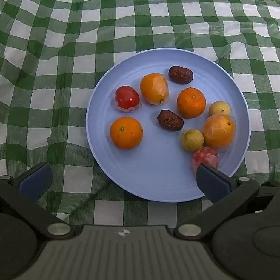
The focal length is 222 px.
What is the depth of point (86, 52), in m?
0.34
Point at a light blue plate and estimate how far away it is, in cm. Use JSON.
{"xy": [156, 189], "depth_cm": 23.5}
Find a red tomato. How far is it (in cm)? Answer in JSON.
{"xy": [126, 97], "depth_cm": 27.1}
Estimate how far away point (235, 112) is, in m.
0.26
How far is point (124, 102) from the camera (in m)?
0.27
